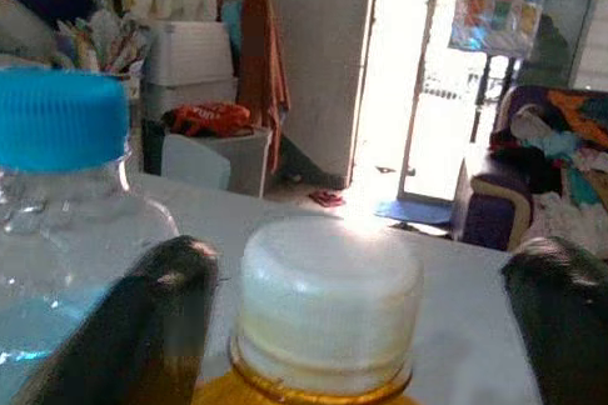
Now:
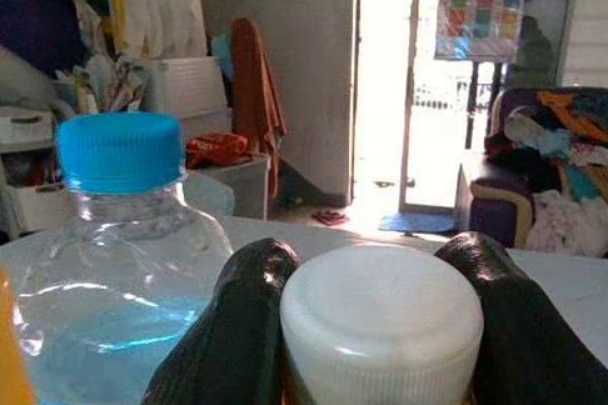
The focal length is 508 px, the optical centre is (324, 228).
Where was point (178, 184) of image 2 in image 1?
[120, 164]
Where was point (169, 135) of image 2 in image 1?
[106, 105]
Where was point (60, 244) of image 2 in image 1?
out of view
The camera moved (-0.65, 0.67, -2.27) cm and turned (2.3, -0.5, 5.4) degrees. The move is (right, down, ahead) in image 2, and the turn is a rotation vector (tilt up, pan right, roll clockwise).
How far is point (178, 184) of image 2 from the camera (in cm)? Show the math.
In image 1: (120, 164)
Lens distortion: small
Without the rotation = (120, 164) rotated by (-2.3, 0.5, -5.4) degrees = (122, 204)
Disparity in x = 122 - 178 = -56 px
Pixels from centre = 122 - 324 = -202 px
Depth = (focal length * move right - pixels from centre * move ahead) / disparity = (508 * (-0.65) - (-202) * (-2.27)) / (-56) = (-330.2 - 458.54) / (-56) = -788.74 / (-56) = 14.1 cm
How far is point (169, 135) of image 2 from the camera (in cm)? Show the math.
In image 1: (106, 105)
Lens distortion: small
Without the rotation = (106, 105) rotated by (-2.3, 0.5, -5.4) degrees = (103, 147)
Disparity in x = 103 - 169 = -66 px
Pixels from centre = 103 - 324 = -221 px
Depth = (focal length * move right - pixels from centre * move ahead) / disparity = (508 * (-0.65) - (-221) * (-2.27)) / (-66) = (-330.2 - 501.67) / (-66) = -831.87 / (-66) = 12.6 cm
